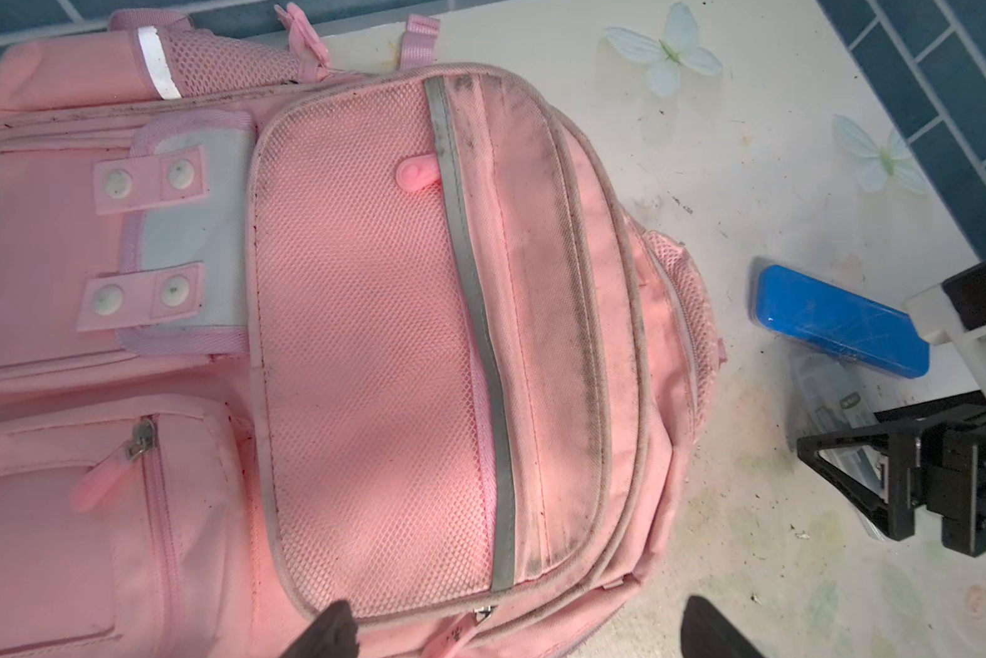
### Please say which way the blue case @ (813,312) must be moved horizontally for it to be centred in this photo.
Left.

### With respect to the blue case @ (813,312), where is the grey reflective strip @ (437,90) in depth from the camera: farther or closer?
Closer.

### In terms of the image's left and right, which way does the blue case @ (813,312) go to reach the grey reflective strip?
Left.

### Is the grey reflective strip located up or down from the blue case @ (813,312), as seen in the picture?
Up.

